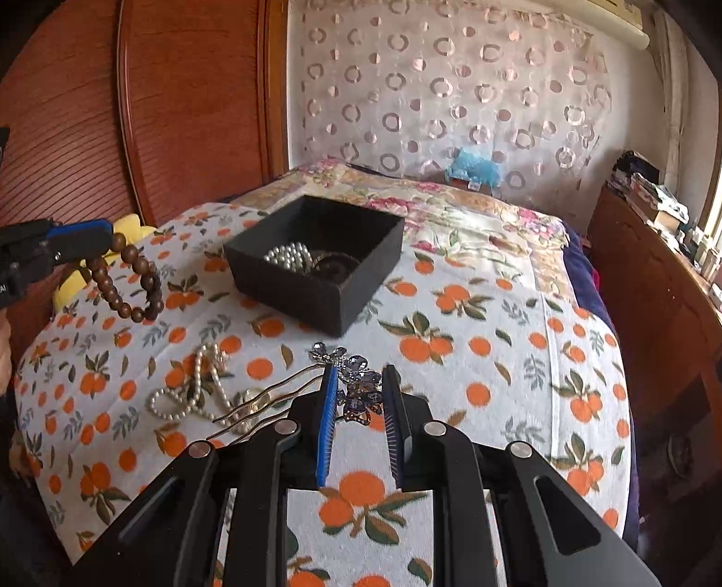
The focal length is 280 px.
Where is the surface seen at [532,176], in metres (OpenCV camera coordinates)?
(1.182, -0.820, 1.567)

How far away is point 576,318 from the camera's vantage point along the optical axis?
252mm

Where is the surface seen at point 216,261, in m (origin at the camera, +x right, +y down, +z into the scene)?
(-0.176, -0.040, 0.311)

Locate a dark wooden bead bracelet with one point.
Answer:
[131, 284]

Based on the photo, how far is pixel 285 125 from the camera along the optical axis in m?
1.974

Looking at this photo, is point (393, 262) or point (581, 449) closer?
point (581, 449)

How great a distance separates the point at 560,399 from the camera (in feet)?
0.597

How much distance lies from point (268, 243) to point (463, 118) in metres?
1.893

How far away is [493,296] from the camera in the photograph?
0.903 ft

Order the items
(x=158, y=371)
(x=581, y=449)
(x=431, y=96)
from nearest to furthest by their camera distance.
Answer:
(x=581, y=449) → (x=158, y=371) → (x=431, y=96)

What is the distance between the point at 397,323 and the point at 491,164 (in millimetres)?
1899

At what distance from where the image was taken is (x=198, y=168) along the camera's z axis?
0.899m

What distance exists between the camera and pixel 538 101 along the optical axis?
4.091 ft

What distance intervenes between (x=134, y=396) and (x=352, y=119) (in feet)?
7.117

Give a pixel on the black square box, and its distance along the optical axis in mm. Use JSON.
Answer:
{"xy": [315, 288], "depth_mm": 205}

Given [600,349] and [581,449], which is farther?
[600,349]

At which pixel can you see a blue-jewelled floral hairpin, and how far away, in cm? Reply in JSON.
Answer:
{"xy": [348, 384], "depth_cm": 12.1}

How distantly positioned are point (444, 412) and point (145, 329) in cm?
28.9

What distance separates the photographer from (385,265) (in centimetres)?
26.6

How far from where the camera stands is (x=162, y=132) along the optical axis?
0.668m
